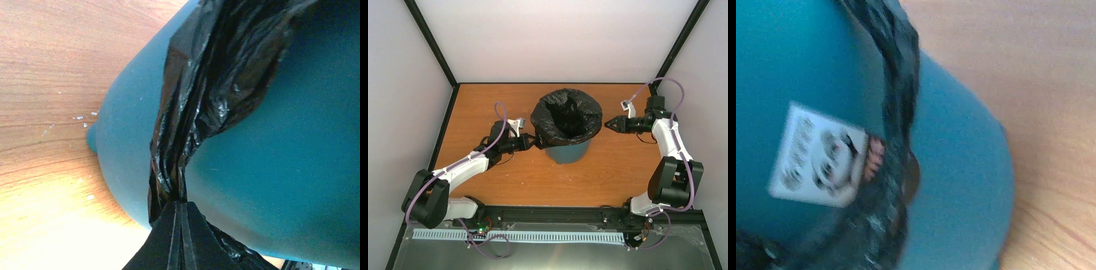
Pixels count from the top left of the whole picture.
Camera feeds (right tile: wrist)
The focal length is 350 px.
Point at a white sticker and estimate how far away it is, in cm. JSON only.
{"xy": [817, 157], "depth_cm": 12.5}
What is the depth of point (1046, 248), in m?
0.260
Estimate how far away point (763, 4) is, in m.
0.118
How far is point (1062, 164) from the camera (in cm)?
26.8
